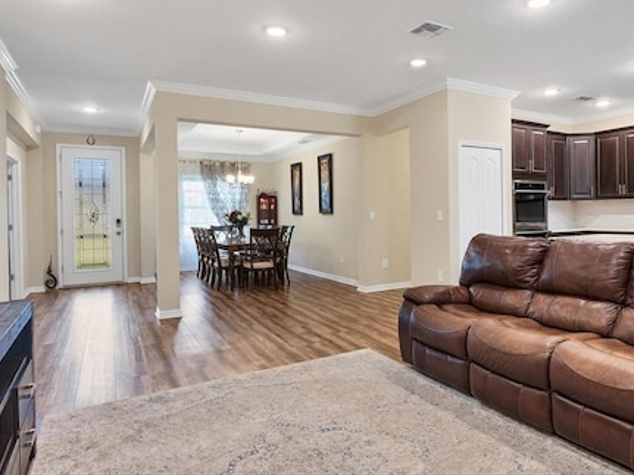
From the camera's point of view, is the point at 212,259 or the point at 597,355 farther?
the point at 212,259

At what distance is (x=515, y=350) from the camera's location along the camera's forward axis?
2412 mm

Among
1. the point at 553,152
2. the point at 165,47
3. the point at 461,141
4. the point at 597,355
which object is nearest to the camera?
the point at 597,355

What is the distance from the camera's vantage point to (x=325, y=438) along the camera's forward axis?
251 cm

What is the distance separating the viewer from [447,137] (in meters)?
5.14

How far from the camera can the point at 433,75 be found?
16.3 ft

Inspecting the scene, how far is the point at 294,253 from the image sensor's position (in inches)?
404

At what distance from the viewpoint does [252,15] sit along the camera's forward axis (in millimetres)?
3546

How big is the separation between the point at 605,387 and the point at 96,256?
847 cm

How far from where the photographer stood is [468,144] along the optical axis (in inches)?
207

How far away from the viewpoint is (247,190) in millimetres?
10992

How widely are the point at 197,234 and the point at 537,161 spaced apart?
20.1ft

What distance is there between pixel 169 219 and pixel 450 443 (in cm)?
426

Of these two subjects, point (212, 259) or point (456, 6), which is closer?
point (456, 6)

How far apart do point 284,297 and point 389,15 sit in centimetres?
430

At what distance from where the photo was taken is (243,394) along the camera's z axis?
10.5 feet

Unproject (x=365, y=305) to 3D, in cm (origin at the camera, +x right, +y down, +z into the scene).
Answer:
(66, 89, 600)

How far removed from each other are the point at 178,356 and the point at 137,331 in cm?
119

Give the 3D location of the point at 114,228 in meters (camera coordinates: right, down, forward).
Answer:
(-3.57, -0.18, 8.68)

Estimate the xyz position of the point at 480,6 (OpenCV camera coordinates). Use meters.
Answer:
(1.24, -1.75, 3.21)

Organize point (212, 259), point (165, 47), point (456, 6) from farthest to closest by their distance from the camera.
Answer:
point (212, 259)
point (165, 47)
point (456, 6)

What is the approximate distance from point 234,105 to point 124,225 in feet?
13.1

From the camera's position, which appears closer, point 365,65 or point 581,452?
point 581,452
